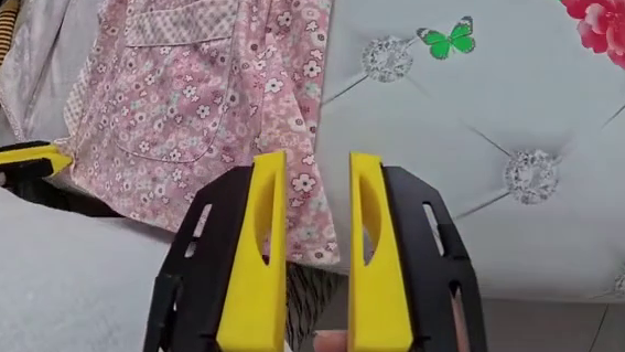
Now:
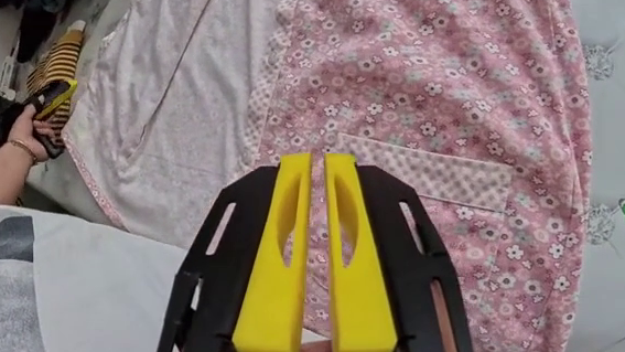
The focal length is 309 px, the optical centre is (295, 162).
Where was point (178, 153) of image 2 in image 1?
[62, 77]
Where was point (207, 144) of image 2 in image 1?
[78, 62]
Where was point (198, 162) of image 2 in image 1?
[72, 79]
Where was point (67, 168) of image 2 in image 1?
[3, 121]
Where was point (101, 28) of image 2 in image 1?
out of view
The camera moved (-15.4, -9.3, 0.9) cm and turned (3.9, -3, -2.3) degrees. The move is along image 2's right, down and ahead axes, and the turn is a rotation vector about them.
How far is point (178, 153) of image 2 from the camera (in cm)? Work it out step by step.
Same point in image 1: (62, 77)
Lens distortion: too large to triangulate
Estimated depth ≈ 35.7 cm
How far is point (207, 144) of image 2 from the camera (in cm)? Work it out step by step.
Same point in image 1: (78, 62)
Lens distortion: too large to triangulate
Estimated depth ≈ 33.4 cm
